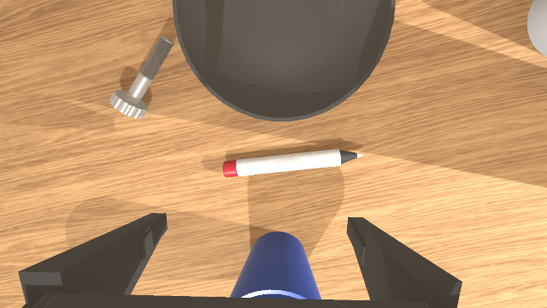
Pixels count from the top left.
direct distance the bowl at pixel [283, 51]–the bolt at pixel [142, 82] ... 4.7 inches
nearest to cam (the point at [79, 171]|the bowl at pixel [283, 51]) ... the bowl at pixel [283, 51]
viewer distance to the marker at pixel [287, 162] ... 9.4 inches
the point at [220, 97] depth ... 8.3 inches
